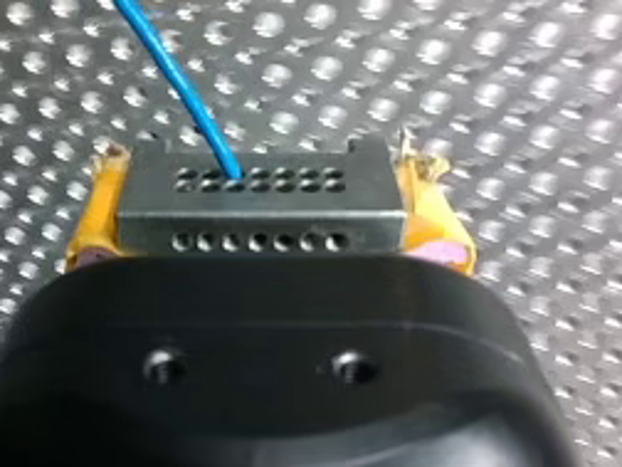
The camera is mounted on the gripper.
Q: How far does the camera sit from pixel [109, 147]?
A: Seen from the camera, pixel [109, 147] lies at a depth of 12.6 inches.
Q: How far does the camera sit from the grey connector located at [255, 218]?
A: Seen from the camera, the grey connector located at [255, 218] lies at a depth of 4.7 inches.
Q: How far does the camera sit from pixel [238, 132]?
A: Seen from the camera, pixel [238, 132] lies at a depth of 12.3 inches.
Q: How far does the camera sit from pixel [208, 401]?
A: Seen from the camera, pixel [208, 401] lies at a depth of 2.8 inches.
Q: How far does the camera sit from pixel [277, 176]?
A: Seen from the camera, pixel [277, 176] lies at a depth of 5.1 inches.
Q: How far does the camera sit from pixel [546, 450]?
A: Seen from the camera, pixel [546, 450] lies at a depth of 3.0 inches.
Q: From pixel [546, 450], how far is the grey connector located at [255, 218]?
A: Measured in 3D, the distance from pixel [546, 450] to the grey connector located at [255, 218] is 2.3 inches.
